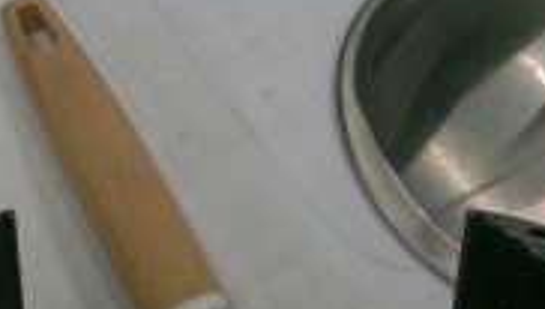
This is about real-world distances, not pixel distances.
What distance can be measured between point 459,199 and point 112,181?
0.321 ft

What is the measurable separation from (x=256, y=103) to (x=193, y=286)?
0.073 meters

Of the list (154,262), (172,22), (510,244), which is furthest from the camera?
(172,22)

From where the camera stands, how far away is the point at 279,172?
19.6 cm

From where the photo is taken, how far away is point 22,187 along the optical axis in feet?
0.599

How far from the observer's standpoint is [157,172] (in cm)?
17.3

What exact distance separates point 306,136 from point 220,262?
0.050 metres

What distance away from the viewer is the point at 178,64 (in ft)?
0.698

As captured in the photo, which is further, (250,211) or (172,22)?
(172,22)

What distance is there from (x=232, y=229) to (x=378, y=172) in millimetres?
47

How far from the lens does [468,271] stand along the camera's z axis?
108 mm

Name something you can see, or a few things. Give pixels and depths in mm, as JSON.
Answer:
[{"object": "wooden handle", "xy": [115, 184], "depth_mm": 167}]

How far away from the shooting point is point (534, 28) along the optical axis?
22.7cm

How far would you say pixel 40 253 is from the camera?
0.173 metres

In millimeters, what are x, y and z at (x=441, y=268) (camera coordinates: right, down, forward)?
(46, 32, 185)

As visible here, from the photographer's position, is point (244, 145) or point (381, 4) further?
point (381, 4)

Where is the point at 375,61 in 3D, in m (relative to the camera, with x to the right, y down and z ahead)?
(0.031, -0.029, 0.218)

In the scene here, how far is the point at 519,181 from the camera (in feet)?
0.646
